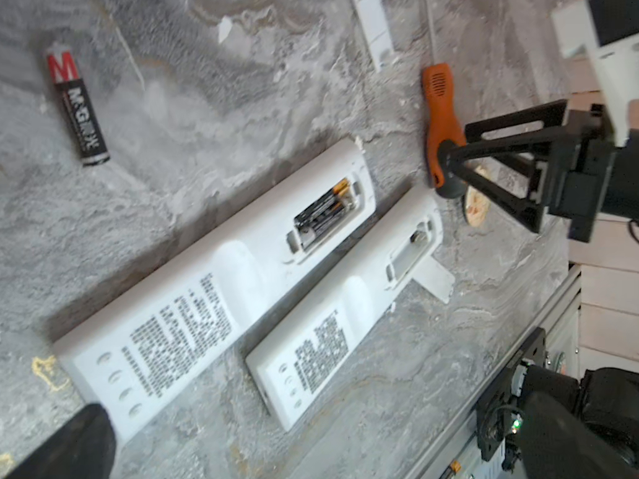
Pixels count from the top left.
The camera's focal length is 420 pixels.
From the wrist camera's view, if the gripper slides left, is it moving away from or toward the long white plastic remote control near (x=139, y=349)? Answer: toward
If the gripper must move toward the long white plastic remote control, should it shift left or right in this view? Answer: left
